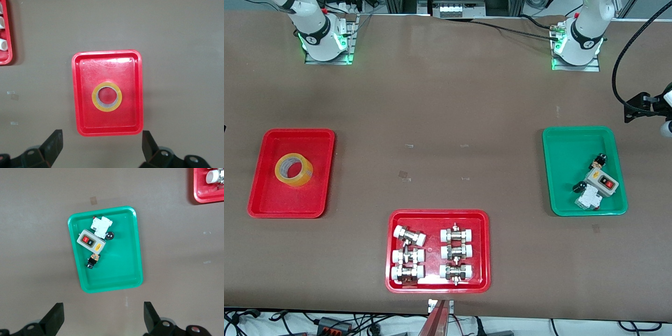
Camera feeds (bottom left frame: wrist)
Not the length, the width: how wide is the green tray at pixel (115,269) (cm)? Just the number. 26.2
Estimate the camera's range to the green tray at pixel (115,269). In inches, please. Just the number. 23.0
